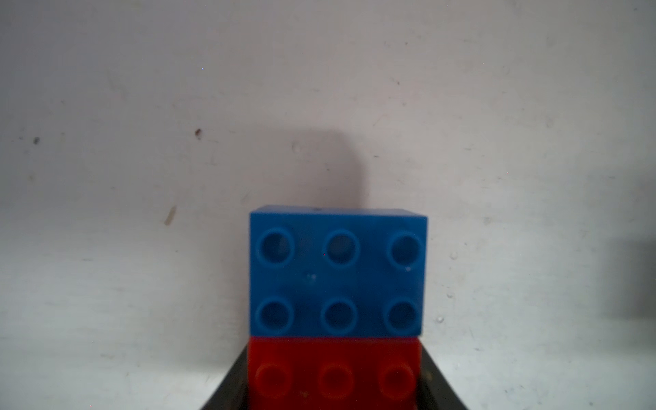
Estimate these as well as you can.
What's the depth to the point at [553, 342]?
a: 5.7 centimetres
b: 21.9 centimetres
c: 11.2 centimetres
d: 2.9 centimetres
c
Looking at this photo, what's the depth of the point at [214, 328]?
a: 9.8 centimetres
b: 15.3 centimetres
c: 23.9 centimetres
a
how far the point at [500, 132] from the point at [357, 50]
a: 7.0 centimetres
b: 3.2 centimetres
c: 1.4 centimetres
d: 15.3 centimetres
a
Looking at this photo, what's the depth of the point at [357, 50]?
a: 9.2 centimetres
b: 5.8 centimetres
a
